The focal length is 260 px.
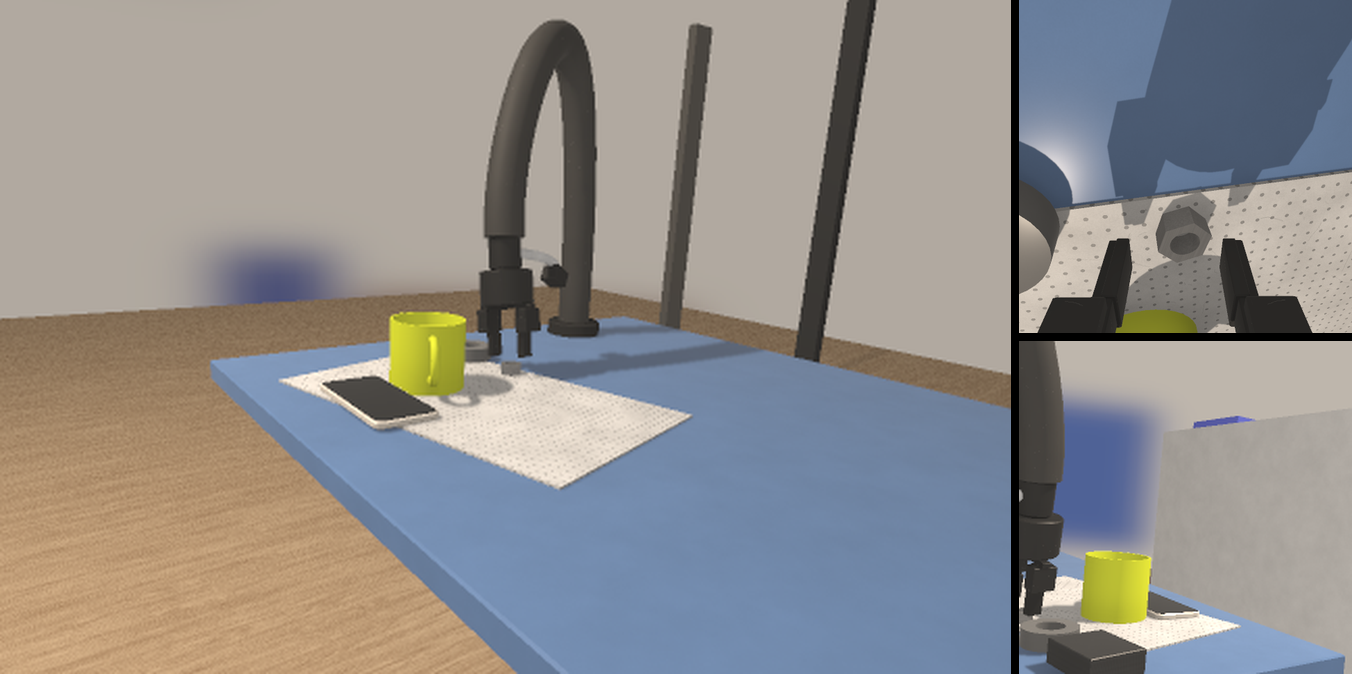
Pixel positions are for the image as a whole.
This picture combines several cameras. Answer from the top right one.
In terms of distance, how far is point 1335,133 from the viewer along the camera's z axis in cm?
14.0

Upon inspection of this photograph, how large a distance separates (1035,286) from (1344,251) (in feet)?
0.69

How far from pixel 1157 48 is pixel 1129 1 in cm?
1.8

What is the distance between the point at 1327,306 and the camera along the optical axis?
0.24 m

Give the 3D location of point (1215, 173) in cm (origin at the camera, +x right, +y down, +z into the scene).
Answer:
(1.6, 0.4, 13.8)

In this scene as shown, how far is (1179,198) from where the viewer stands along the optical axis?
0.456ft

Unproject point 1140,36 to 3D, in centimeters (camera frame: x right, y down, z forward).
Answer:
(-1.7, -4.9, 9.8)

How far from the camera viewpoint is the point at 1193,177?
13.6 centimetres

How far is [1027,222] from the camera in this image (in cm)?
10.5

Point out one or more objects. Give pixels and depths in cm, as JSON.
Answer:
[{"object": "nut", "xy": [1186, 241], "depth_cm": 14.9}]

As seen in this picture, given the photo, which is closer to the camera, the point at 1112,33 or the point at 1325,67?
the point at 1112,33

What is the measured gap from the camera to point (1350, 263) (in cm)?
20.8

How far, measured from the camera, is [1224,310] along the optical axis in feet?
0.68

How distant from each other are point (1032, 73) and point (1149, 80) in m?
0.04

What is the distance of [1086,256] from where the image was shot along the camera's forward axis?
0.15m

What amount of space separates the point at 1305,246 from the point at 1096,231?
14.1cm
